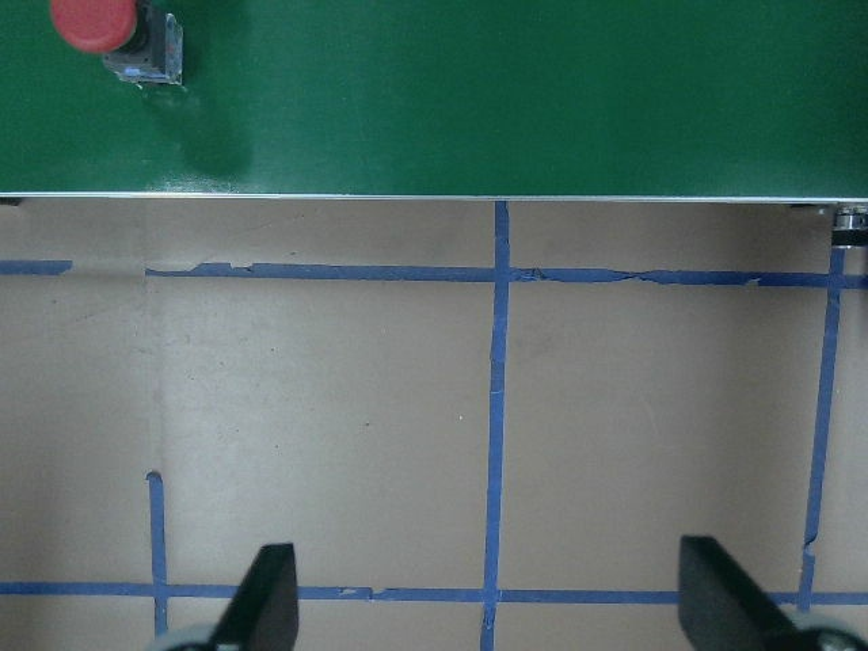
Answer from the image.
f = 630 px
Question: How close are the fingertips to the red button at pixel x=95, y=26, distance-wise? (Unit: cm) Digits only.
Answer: 28.2

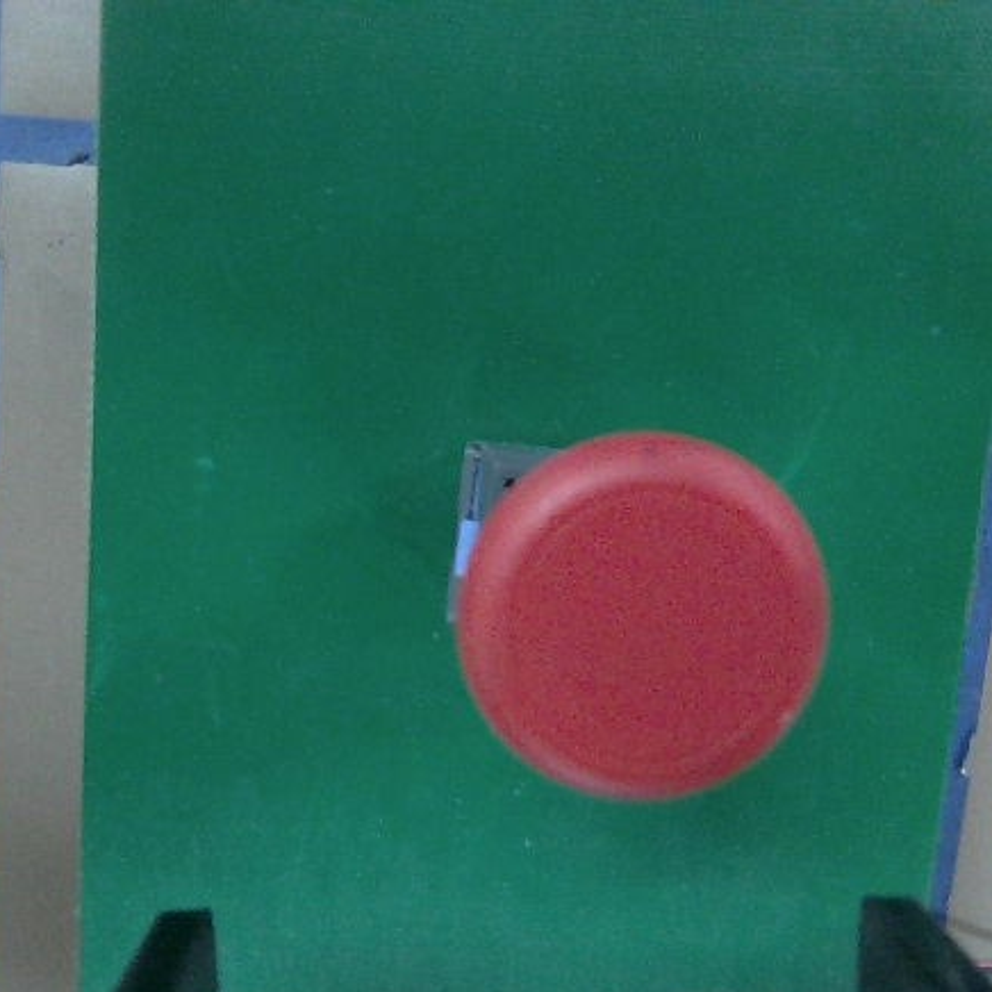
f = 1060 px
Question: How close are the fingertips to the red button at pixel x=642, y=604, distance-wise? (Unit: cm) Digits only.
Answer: 6.5

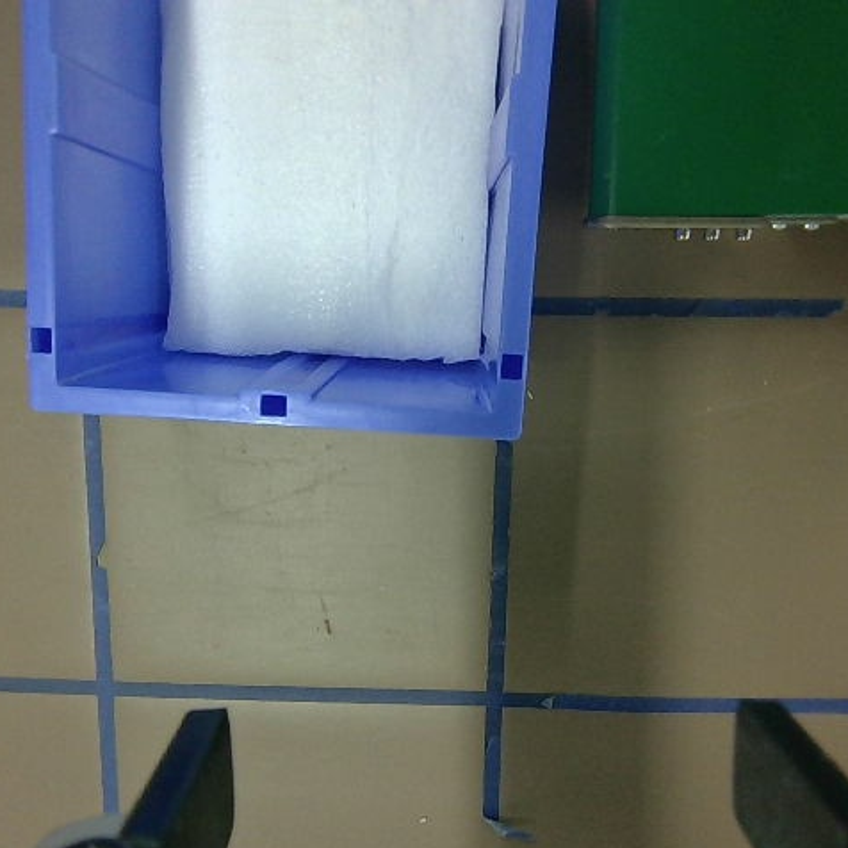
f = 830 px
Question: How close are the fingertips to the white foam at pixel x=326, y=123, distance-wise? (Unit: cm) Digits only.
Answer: 33.5

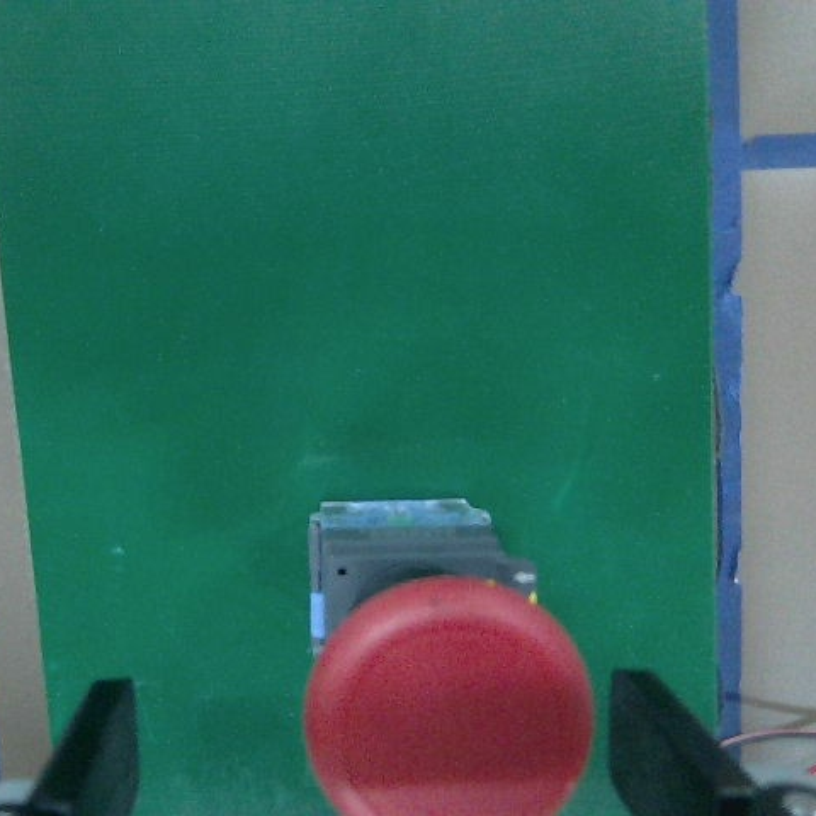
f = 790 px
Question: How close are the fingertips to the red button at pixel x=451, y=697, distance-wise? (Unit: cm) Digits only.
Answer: 3.8

